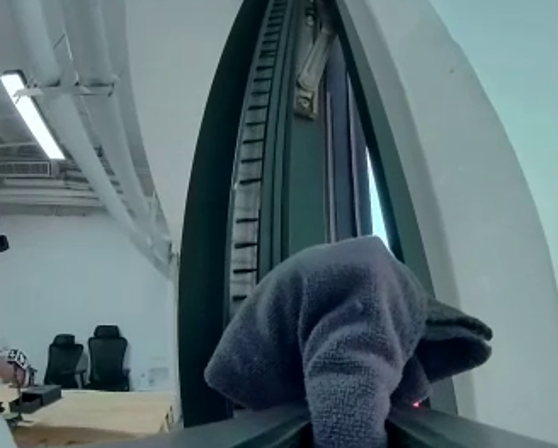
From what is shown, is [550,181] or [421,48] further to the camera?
[421,48]

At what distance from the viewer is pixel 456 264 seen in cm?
16.5

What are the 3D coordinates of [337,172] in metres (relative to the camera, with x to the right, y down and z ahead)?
(0.052, -0.048, 0.234)

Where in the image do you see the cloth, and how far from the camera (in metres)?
(327, 336), 0.087 metres

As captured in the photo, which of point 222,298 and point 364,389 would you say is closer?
point 364,389

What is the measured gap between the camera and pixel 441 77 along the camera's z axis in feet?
0.617

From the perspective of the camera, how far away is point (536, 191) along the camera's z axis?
0.112 m

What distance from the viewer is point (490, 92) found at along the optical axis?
0.478 ft

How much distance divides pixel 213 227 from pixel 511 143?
21.3 centimetres

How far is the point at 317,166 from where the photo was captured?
0.208 m

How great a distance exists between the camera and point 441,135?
7.38 inches

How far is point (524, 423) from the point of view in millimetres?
87

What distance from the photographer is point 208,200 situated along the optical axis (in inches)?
7.42

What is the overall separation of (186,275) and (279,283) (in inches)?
3.38

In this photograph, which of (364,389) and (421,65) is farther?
(421,65)

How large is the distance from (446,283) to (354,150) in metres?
0.156

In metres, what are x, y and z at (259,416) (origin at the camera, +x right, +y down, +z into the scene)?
(-0.011, 0.066, 0.077)

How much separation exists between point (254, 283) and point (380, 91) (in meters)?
0.203
